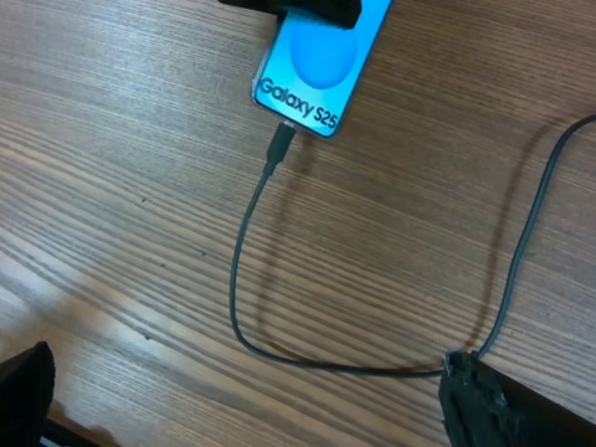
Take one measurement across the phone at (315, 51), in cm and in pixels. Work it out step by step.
Actual size: about 5.9 cm
Edges: (277, 35), (360, 70)
Size in pixels = sqrt((360 - 277)^2 + (70 - 35)^2) = 90 px
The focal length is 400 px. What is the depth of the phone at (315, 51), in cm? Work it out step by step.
Distance from the camera = focal length * actual size / size in pixels = 400 * 5.9 / 90 = 26.2 cm
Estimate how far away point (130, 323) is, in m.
0.327
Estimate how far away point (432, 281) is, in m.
0.274
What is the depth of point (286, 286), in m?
0.297
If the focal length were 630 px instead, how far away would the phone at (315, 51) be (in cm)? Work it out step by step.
Distance from the camera = focal length * actual size / size in pixels = 630 * 5.9 / 90 = 41.3 cm
